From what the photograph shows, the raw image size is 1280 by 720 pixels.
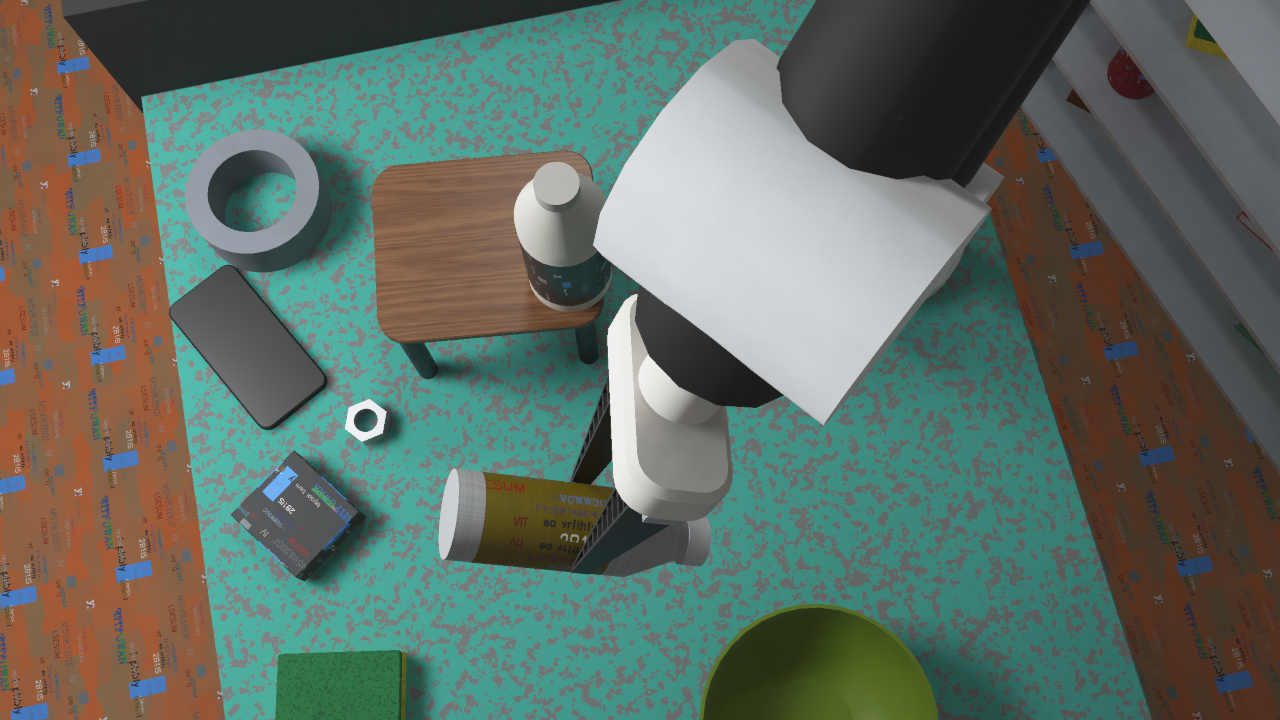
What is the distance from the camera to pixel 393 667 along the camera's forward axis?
3.317ft

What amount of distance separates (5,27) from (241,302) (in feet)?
3.905

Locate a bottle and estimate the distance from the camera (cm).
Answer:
[562, 238], 85.1 cm

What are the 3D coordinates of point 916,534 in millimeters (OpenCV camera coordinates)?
(230, 145, 1066)

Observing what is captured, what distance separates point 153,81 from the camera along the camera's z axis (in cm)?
115.7

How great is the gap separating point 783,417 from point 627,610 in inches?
8.26

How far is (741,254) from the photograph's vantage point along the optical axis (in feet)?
1.524

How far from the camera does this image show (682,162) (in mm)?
468

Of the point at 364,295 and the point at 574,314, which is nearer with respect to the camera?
the point at 574,314

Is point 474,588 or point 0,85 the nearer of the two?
point 474,588

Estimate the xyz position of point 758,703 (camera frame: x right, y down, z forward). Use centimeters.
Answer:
(9.5, 27.5, 102.4)

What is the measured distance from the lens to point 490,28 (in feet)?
3.913

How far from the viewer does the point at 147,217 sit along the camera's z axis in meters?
1.911

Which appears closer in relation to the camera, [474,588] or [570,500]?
[570,500]

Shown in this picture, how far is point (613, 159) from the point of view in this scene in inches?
45.56

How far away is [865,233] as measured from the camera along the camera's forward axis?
1.495 feet

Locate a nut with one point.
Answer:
(361, 411)

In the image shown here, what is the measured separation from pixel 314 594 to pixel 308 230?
308mm

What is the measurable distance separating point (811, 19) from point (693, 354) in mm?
139
